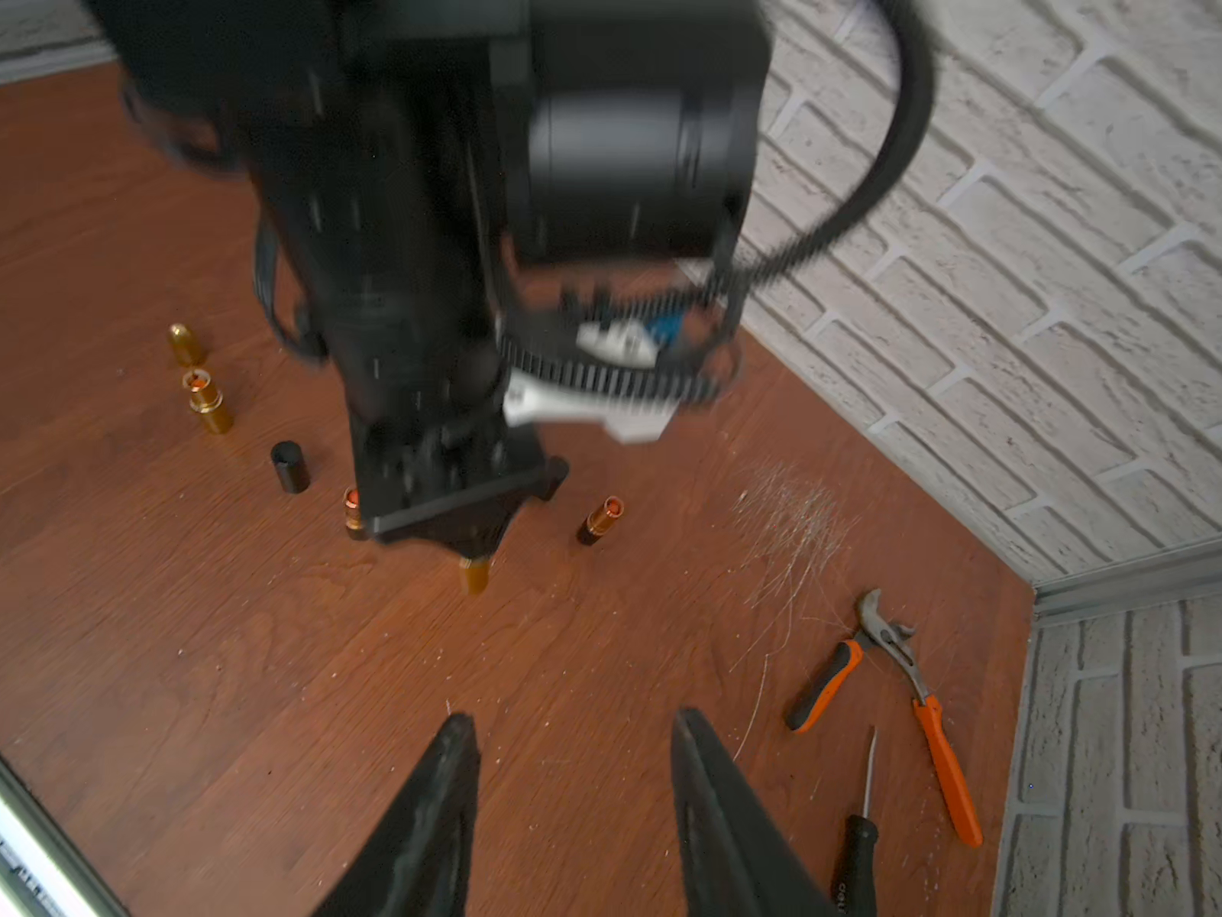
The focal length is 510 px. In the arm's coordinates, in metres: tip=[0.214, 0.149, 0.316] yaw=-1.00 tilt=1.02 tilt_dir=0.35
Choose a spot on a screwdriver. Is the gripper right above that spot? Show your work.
Screwdriver: at (858, 861)
Going straight down, the gripper lands at: (434, 757)
Offset right in the image ~ 0.331 m
Offset up in the image ~ -0.063 m
Image right, in the arm's axes = (cos(yaw), sin(yaw)) = (cos(-1.00), sin(-1.00)) = (0.540, -0.841)
Image up, in the arm's axes = (-sin(yaw), cos(yaw)) = (0.841, 0.540)
Move = offset right * image right + offset up * image up = 0.331 * (0.540, -0.841) + (-0.063) * (0.841, 0.540) = (0.126, -0.312) m
Goal = tip + move = (0.214, 0.149) + (0.126, -0.312) = (0.340, -0.163) m
Length of the move = sqrt(0.126**2 + (-0.312)**2) = 0.336 m
Lined up (within 0.02 m)? 0.336 >= 0.02, so no
